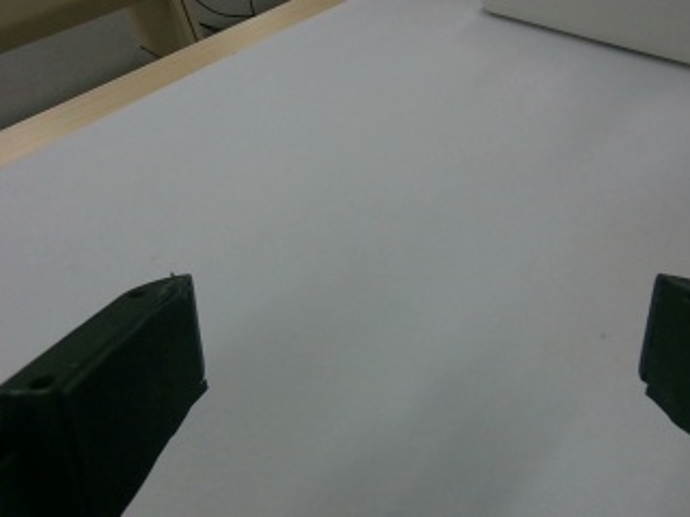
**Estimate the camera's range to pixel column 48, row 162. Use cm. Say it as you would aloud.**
thirty-three centimetres

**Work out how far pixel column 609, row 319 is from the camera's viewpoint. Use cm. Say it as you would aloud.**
twenty centimetres

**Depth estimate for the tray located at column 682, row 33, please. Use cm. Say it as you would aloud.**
twenty-nine centimetres

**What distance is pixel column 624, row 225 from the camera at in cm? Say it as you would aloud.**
twenty-three centimetres

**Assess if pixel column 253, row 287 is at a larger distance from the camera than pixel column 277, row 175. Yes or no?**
no

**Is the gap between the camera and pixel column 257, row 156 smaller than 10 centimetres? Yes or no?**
no

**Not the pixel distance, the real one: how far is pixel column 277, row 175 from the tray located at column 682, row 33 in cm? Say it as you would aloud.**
twenty-eight centimetres

